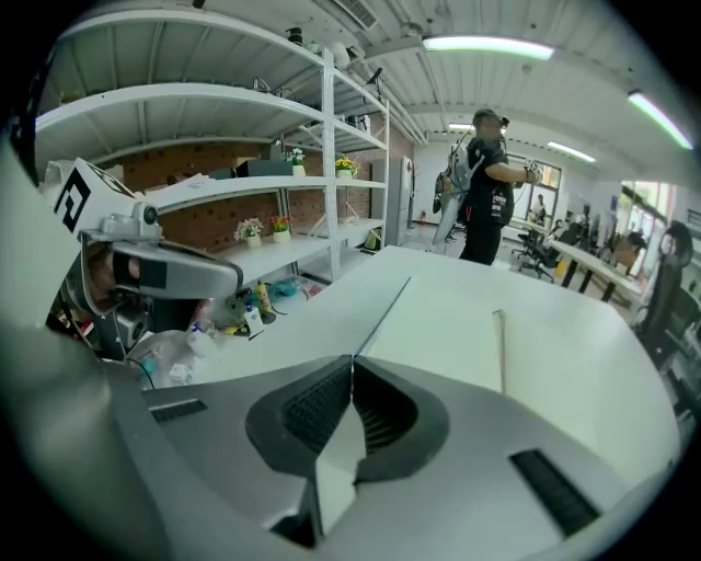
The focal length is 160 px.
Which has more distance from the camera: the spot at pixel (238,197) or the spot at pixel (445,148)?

The spot at pixel (445,148), by depth.

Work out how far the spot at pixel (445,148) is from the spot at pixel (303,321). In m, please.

approx 5.8 metres

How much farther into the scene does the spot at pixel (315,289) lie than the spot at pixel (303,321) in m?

It's 1.1 metres farther away.

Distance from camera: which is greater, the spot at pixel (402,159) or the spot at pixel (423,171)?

Farther: the spot at pixel (423,171)

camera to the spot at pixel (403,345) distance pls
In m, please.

Roughly 0.2 metres.

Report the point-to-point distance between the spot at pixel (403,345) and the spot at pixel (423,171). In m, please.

roughly 5.7 metres

